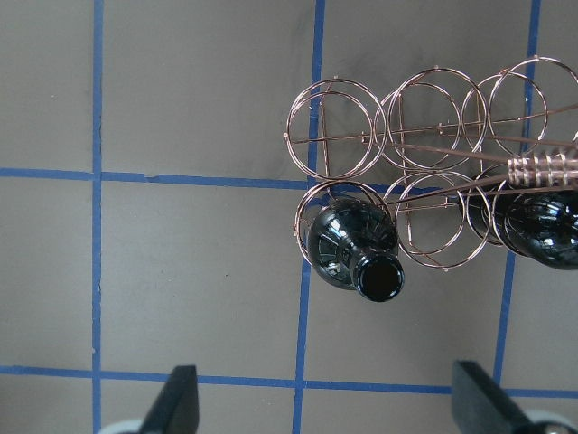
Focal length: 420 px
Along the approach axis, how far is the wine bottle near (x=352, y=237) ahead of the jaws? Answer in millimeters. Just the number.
147
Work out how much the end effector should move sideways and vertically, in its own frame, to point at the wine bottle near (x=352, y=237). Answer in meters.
right by 0.032 and up by 0.030
